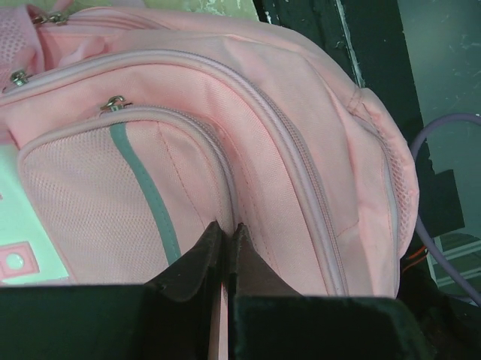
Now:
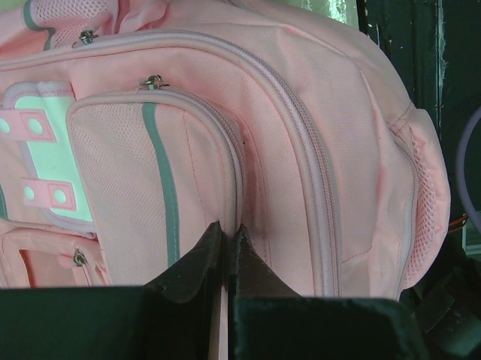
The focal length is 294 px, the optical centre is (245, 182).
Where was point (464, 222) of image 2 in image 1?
[426, 251]
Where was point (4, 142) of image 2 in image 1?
out of view
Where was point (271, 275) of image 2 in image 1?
on the gripper
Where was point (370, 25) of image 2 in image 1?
hidden
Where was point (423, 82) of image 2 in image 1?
hidden
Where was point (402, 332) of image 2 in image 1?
on the gripper
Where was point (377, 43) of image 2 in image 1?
hidden
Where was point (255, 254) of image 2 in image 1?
on the gripper
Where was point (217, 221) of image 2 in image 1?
moved
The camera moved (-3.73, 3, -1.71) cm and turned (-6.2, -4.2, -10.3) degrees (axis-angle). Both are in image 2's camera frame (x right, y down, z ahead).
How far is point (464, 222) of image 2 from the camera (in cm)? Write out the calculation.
Same point in image 1: (426, 251)
Lens distortion: small
With the camera's turn undone = (426, 251) rotated by (6.2, 4.2, 10.3) degrees = (439, 254)
Parallax in y = 254 - 222 = 32 px
Pixels from centre = 254 - 182 = 72 px
Depth = (focal length * move down - pixels from centre * move ahead) / parallax = (294 * 3 - 72 * (-1.71)) / 32 = (882 - (-123.12)) / 32 = 1005.12 / 32 = 31.4 cm
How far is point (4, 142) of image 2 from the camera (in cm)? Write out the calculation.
Same point in image 1: out of view, so can't triangulate
Estimated depth: about 21.2 cm
